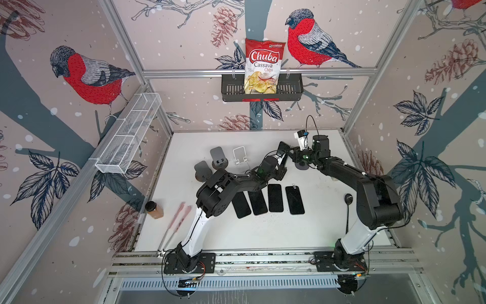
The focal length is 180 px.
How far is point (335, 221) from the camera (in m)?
0.85
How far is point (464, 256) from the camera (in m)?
0.58
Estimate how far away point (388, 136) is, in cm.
88.2
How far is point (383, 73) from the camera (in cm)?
92.9
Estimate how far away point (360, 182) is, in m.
0.50
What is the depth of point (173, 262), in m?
0.74
